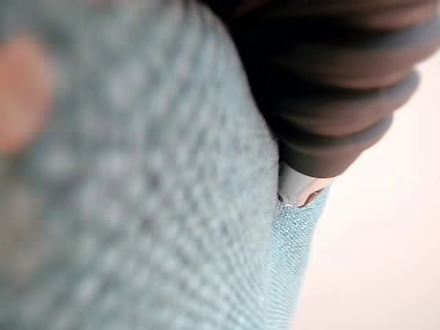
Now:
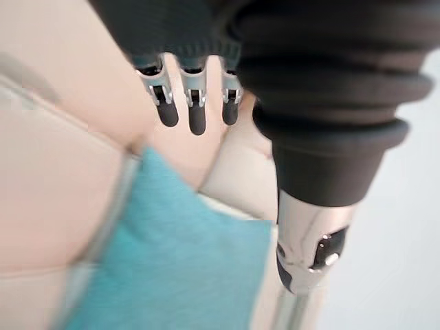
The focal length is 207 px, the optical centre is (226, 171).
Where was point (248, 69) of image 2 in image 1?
on the gripper
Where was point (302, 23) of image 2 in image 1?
on the gripper
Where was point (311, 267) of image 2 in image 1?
moved
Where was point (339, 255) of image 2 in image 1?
moved
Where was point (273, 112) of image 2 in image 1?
on the gripper
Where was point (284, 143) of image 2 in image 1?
on the gripper
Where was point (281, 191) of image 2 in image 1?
on the gripper
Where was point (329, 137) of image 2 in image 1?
on the gripper
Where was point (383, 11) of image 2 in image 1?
on the gripper
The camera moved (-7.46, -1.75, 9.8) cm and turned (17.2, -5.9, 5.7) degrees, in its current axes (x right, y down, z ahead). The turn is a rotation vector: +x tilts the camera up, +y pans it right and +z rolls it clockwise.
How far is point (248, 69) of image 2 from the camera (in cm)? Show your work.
Same point in image 1: it moves with the camera, so can't triangulate
Depth ≈ 6.6 cm
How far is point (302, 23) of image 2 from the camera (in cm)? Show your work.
Same point in image 1: it moves with the camera, so can't triangulate
Depth ≈ 4.9 cm
